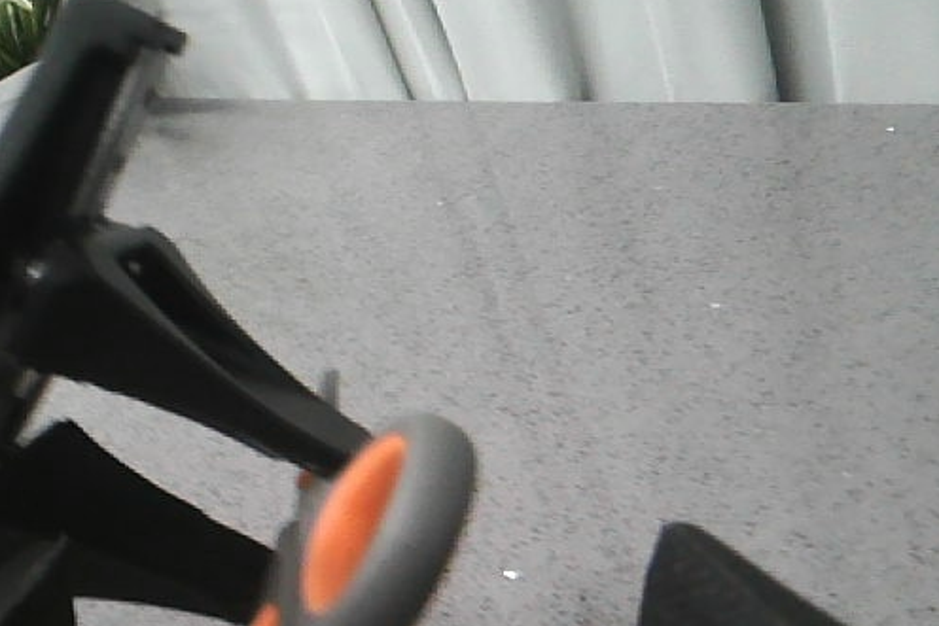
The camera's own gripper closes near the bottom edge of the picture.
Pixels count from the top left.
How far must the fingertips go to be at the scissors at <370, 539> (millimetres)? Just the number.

19

